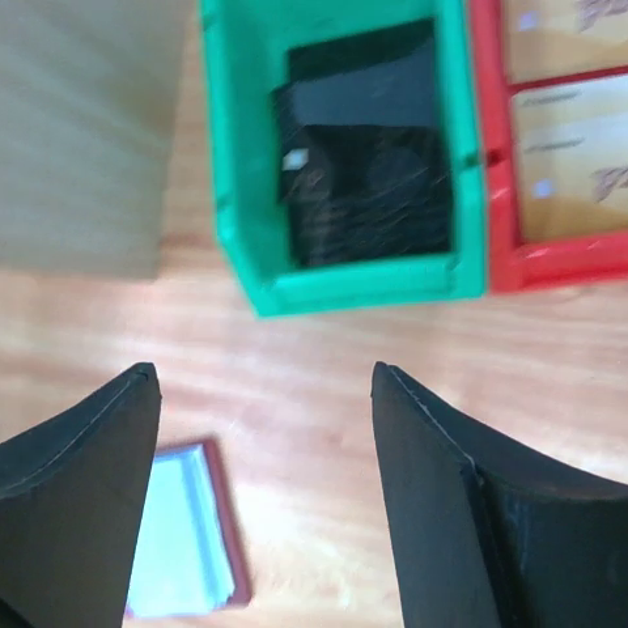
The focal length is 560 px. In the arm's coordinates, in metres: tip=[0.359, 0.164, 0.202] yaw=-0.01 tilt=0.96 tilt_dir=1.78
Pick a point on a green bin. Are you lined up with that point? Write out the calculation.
Green bin: at (255, 29)
Where the gripper would land if lowered straight down: (355, 356)
Error right in the picture ≈ -0.047 m
Error up in the picture ≈ 0.185 m
Picture right, in the arm's axes = (cos(yaw), sin(yaw)) = (cos(-0.01), sin(-0.01)) = (1.000, -0.010)
Picture up, in the arm's axes = (-sin(yaw), cos(yaw)) = (0.010, 1.000)
Move = error right × picture right + error up × picture up = -0.047 × (1.000, -0.010) + 0.185 × (0.010, 1.000) = (-0.045, 0.185) m
New position = tip + move = (0.359, 0.164) + (-0.045, 0.185) = (0.314, 0.349) m
Distance to move = √((-0.045)² + 0.185²) = 0.190 m
Lined up (within 0.02 m)? 0.190 ≥ 0.02, so no
